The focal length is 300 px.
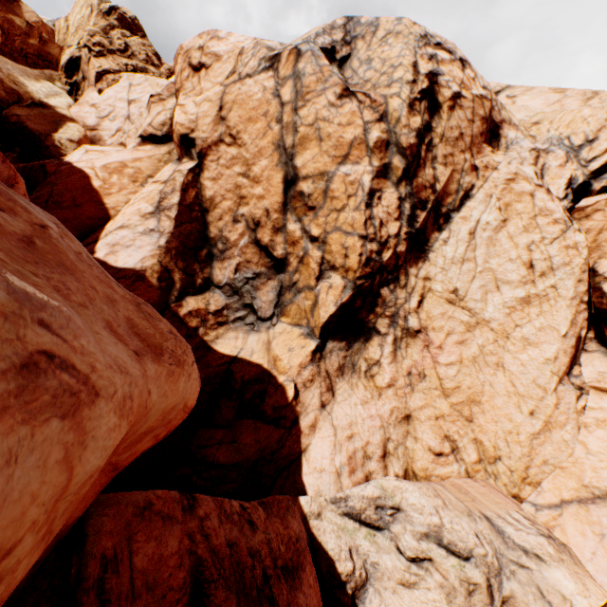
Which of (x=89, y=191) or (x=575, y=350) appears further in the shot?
(x=89, y=191)

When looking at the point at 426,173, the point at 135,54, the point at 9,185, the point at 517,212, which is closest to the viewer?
the point at 9,185

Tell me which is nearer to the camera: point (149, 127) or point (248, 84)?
point (248, 84)

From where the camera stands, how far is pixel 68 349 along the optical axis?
317 cm

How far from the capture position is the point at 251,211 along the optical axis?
55.6ft

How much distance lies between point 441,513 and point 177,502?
349 inches

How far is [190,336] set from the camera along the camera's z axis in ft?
51.8

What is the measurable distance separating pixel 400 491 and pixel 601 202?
20131 millimetres

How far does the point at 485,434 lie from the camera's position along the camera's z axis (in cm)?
1498

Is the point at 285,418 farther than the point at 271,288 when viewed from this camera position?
No

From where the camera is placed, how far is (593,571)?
11.6m

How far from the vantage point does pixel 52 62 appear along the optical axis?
1654 inches

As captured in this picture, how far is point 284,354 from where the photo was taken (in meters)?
15.6

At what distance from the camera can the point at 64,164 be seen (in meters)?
18.6

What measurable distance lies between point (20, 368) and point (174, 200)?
15826 millimetres

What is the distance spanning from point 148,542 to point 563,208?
2634 centimetres

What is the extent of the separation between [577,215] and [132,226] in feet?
85.6

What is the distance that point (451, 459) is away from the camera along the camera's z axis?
14500 millimetres

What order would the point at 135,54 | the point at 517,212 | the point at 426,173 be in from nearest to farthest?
the point at 426,173 < the point at 517,212 < the point at 135,54

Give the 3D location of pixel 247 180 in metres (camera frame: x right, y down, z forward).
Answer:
(-3.13, -6.80, 16.81)

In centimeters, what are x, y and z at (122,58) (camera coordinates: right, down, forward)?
(-2190, -2971, 3678)

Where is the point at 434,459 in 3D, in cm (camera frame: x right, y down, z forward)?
(623, 740, 1440)

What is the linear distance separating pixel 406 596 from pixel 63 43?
237 feet
